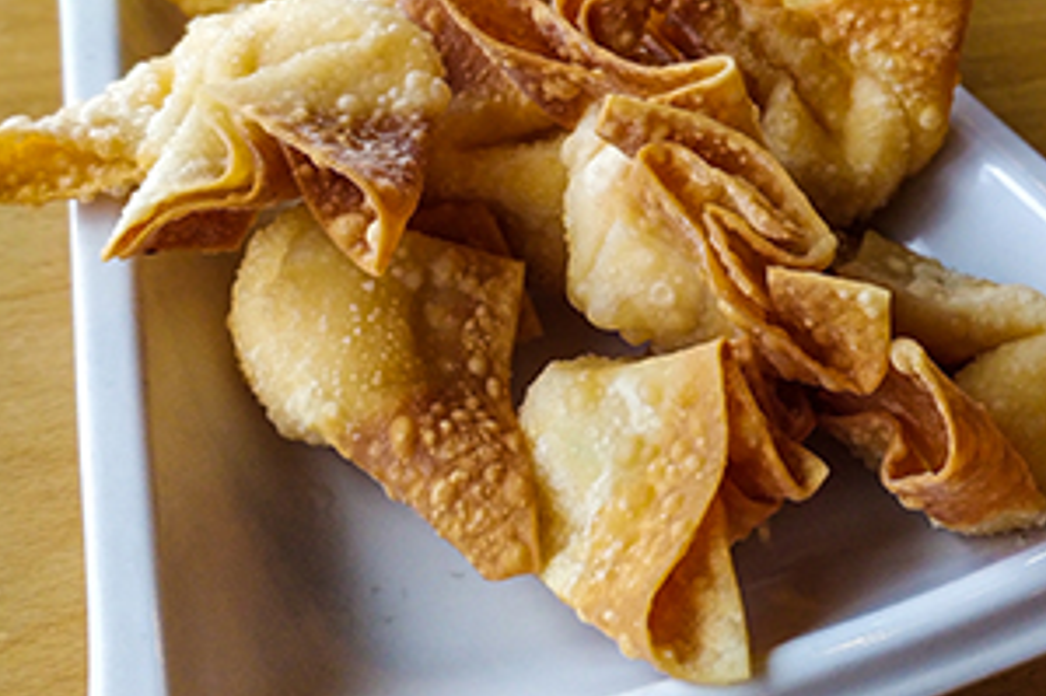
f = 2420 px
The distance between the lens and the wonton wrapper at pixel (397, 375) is 12.0 in.
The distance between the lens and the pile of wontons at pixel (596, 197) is 12.2 in.
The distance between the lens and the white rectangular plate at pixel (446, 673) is 11.7 in.
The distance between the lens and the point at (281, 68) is 12.1 in.
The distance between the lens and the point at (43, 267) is 14.0 in.
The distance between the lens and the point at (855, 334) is 11.5 in.
